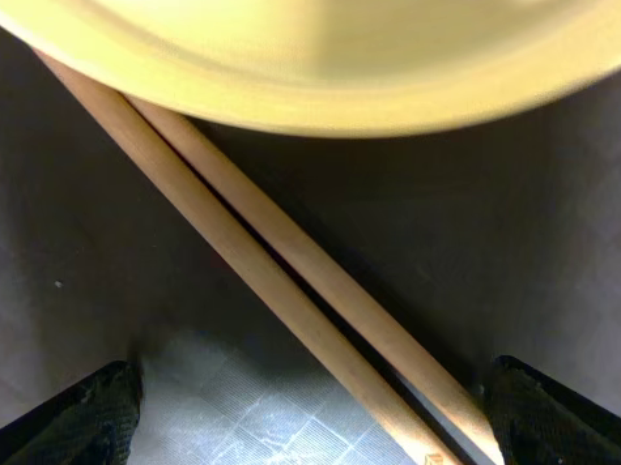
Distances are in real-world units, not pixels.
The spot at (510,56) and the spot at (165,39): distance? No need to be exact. about 6 centimeters
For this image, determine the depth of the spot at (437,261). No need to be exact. about 10 centimeters
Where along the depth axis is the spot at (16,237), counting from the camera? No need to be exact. about 9 centimeters
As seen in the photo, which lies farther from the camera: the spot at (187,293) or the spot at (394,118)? the spot at (187,293)
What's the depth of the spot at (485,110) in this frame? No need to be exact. about 7 centimeters
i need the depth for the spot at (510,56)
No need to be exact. about 8 centimeters
